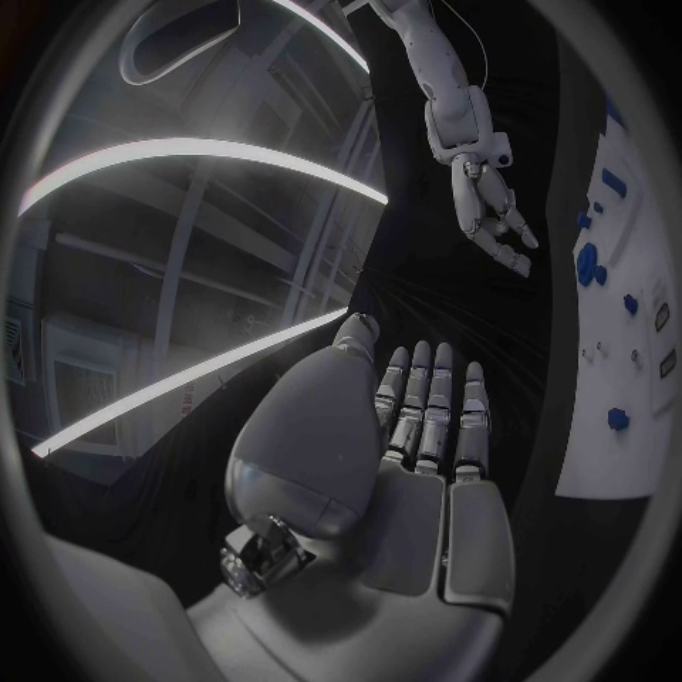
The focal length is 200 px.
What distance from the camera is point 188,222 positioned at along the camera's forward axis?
134.8 cm

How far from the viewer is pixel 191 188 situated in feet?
4.105

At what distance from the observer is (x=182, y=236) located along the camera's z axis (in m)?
1.349
